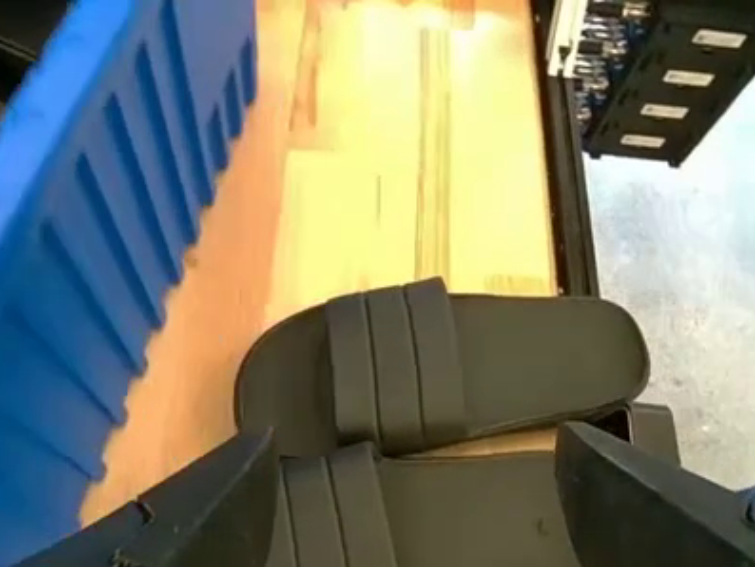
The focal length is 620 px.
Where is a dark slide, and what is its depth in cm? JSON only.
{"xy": [409, 368], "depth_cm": 31.9}
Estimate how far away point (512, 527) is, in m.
0.30
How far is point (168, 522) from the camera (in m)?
0.07
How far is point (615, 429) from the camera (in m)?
0.33
